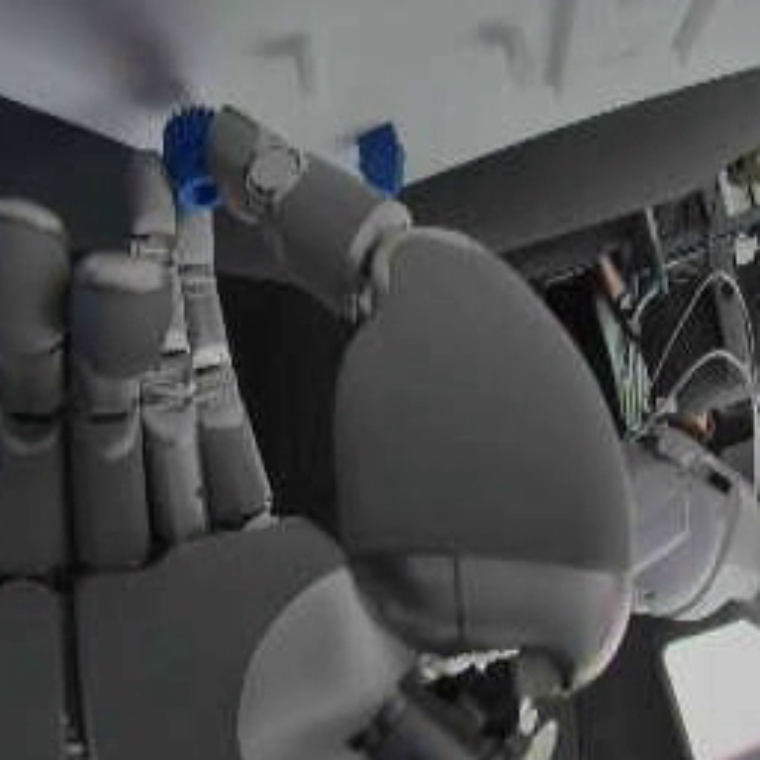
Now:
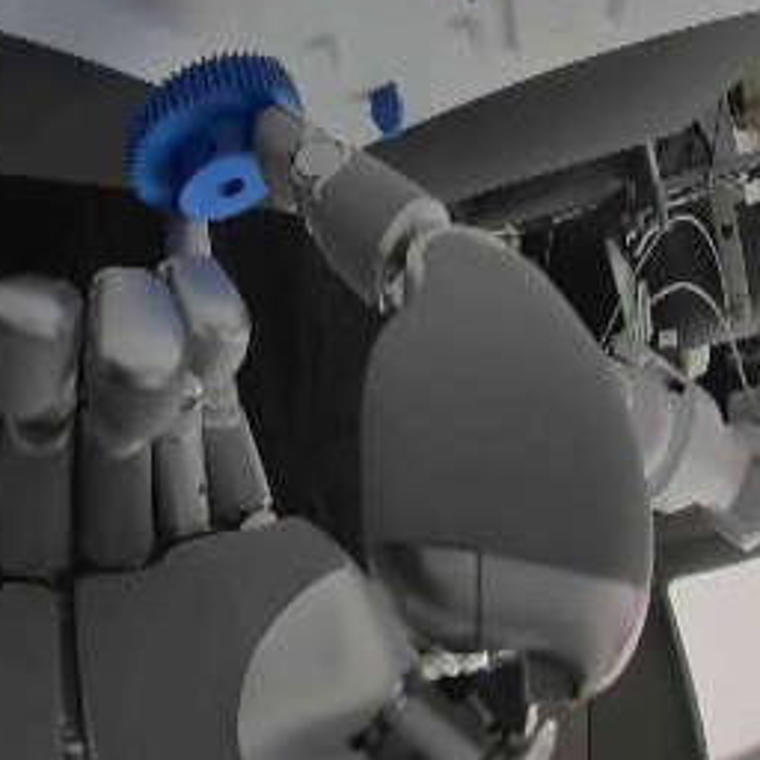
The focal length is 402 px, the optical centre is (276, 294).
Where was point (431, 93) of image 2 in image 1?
[434, 148]
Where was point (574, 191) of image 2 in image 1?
[570, 254]
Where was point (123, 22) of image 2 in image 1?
out of view
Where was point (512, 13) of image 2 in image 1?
[567, 20]
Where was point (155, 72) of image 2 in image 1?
[34, 90]
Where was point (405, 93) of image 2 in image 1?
[405, 141]
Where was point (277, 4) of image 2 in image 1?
out of view
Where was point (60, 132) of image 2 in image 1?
out of view
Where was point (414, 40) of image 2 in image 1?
[425, 56]
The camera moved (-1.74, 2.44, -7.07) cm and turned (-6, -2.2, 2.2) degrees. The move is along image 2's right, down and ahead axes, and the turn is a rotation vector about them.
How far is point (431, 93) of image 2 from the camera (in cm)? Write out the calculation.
Same point in image 1: (434, 148)
Lens distortion: too large to triangulate
Depth ≈ 25.3 cm
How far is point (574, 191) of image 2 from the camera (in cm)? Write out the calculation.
Same point in image 1: (570, 254)
Lens distortion: too large to triangulate
Depth ≈ 117.2 cm
